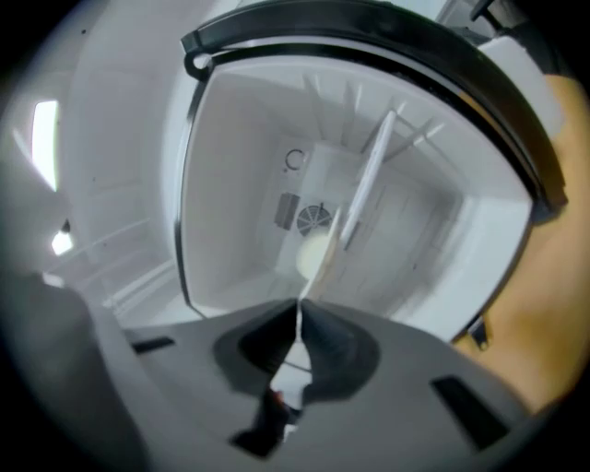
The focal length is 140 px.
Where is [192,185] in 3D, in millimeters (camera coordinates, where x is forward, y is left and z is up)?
(140, 127, 58)

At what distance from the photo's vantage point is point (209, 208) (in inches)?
7.13

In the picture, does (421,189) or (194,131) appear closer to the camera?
(194,131)

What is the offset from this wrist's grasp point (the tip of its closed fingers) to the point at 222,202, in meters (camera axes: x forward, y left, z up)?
(0.094, 0.110, 0.102)

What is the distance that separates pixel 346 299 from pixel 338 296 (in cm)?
2.2

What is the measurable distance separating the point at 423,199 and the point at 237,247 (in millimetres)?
411

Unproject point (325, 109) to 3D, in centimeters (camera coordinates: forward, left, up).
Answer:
(12.6, -3.3, 14.2)

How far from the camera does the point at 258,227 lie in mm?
351

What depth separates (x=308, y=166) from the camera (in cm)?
27.8

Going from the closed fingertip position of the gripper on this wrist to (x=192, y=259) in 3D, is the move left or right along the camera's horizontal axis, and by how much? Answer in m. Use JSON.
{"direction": "left", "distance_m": 0.153}

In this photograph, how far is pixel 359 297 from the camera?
331mm

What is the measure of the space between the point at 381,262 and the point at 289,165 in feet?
0.993

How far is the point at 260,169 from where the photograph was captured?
256 millimetres

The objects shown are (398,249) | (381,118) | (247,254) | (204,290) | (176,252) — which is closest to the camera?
(381,118)

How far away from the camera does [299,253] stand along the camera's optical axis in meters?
0.345

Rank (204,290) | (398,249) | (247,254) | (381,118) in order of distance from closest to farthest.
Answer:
(381,118) → (204,290) → (398,249) → (247,254)

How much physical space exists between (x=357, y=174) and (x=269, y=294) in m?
0.317

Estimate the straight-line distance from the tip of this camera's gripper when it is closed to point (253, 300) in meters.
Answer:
0.200

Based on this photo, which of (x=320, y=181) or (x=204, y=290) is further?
(x=320, y=181)

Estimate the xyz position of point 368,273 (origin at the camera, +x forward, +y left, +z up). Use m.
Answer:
(0.307, -0.172, -0.097)

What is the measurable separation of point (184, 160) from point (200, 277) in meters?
0.185

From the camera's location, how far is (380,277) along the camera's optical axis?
0.984ft

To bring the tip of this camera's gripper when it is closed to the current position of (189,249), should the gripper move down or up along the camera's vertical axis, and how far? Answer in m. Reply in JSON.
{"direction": "up", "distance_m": 0.030}

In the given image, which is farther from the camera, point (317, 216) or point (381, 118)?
point (317, 216)

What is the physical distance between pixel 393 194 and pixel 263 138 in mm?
274

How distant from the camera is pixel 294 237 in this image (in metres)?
0.335

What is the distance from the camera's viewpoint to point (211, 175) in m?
0.160
